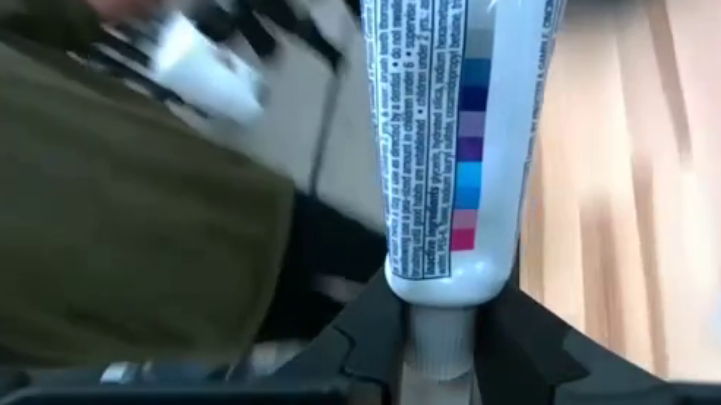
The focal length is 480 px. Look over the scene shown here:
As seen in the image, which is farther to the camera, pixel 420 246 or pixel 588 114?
pixel 588 114

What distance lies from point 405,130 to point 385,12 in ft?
0.054

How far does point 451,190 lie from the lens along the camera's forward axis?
0.241ft

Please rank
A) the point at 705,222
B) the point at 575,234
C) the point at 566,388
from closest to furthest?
the point at 566,388
the point at 705,222
the point at 575,234

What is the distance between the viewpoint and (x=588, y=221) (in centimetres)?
38.0

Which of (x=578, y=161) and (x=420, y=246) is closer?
(x=420, y=246)

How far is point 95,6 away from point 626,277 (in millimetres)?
682

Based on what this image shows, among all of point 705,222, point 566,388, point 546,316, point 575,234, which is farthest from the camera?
point 575,234

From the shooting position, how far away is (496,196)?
0.074 m

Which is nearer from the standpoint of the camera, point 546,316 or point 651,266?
point 546,316

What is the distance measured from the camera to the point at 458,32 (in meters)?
0.061

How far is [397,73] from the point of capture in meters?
0.065

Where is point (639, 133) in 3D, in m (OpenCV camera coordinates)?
(0.241, -0.059, 0.391)

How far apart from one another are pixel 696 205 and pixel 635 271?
6.6 cm

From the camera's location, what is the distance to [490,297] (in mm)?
83

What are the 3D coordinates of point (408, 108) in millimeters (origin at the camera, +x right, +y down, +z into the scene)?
(7, -13, 67)

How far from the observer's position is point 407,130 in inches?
2.72

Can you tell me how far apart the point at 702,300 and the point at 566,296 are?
9.2cm

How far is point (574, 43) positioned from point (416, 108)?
0.497 metres

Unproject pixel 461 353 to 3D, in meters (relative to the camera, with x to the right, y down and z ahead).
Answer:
(0.019, 0.029, 0.089)

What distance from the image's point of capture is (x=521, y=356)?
0.067 metres

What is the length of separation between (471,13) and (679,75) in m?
0.427

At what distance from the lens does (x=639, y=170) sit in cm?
37.6
